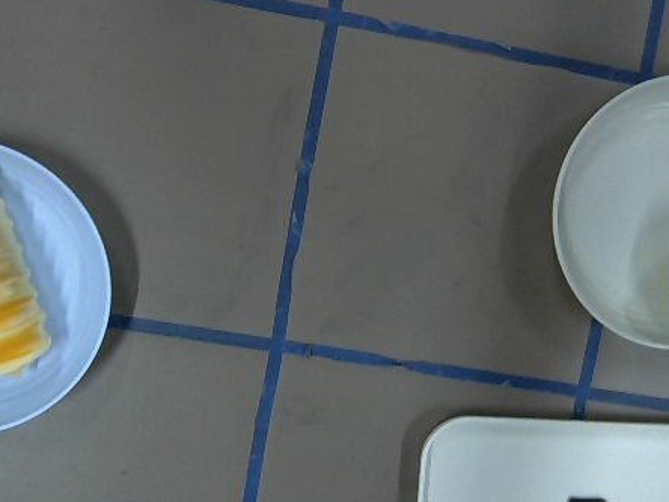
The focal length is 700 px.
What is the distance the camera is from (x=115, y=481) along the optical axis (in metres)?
0.498

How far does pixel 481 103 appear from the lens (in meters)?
0.517

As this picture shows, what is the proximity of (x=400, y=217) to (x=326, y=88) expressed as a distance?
10.7 centimetres

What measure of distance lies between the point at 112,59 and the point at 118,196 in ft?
0.309

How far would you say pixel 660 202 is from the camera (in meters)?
0.535

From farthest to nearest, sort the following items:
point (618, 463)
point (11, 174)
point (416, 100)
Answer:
point (618, 463)
point (416, 100)
point (11, 174)

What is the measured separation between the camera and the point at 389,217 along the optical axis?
1.681ft

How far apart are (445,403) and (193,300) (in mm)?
202

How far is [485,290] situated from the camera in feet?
1.726

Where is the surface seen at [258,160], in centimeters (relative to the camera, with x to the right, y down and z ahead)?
(-5.4, -6.4, 49.6)

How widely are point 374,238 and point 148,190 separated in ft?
0.541

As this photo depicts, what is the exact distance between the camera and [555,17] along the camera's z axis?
1.707 ft

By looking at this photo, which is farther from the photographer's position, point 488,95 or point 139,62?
point 488,95

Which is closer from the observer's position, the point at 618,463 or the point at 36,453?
the point at 36,453

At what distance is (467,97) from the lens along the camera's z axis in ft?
1.690

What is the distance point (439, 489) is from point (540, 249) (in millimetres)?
194

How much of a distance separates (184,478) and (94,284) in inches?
6.17

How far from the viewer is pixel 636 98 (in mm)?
515

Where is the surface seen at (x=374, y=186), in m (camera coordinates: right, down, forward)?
(0.029, -0.047, 0.509)

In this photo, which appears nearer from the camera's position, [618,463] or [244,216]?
[244,216]

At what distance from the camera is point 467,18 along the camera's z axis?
51.1 centimetres

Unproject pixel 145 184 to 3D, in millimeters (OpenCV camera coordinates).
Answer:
(-133, -47, 487)

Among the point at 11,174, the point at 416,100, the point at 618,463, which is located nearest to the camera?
the point at 11,174
